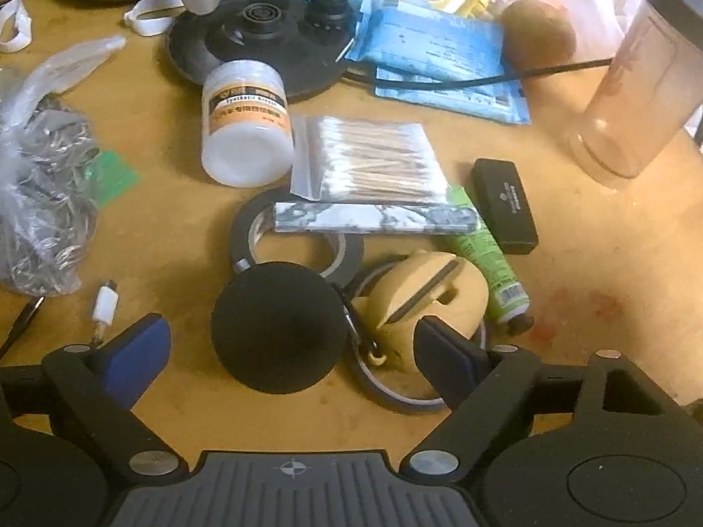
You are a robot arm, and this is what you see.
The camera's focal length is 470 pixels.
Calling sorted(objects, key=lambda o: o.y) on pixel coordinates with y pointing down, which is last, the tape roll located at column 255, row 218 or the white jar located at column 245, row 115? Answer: the tape roll
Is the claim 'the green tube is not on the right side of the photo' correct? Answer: no
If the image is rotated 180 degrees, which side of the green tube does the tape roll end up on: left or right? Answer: right
